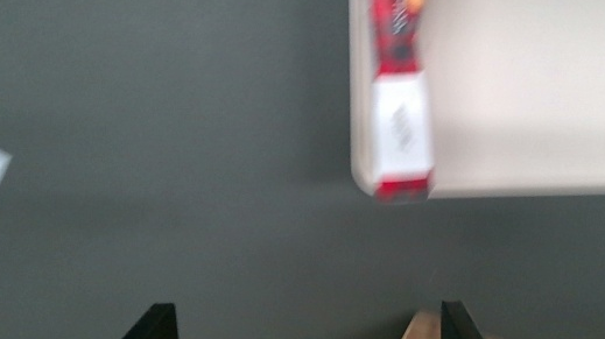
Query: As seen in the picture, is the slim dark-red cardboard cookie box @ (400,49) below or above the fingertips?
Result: above
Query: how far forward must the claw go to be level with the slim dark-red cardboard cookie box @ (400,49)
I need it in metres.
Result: 0.171
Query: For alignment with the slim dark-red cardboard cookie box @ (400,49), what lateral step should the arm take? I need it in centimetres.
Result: right by 5.6
